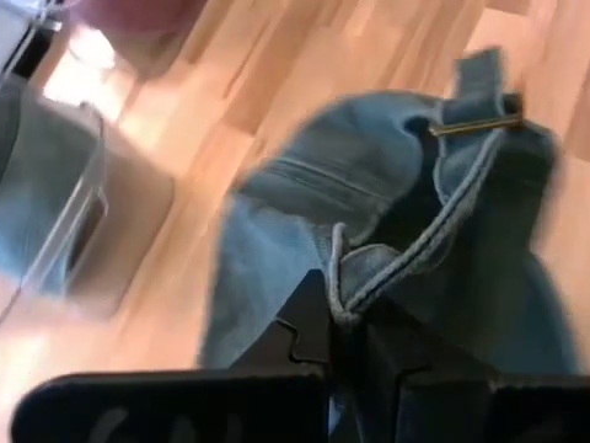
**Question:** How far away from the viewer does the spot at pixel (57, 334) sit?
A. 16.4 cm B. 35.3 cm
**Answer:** B. 35.3 cm

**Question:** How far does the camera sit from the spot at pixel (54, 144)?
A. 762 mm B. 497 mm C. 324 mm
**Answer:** C. 324 mm

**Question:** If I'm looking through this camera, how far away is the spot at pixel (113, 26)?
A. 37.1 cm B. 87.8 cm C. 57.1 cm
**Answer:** A. 37.1 cm

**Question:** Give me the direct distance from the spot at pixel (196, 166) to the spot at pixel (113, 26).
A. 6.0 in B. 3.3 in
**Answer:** A. 6.0 in

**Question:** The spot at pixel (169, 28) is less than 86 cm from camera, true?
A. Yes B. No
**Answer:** A. Yes

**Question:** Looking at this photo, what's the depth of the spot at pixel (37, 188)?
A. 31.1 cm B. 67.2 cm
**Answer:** A. 31.1 cm

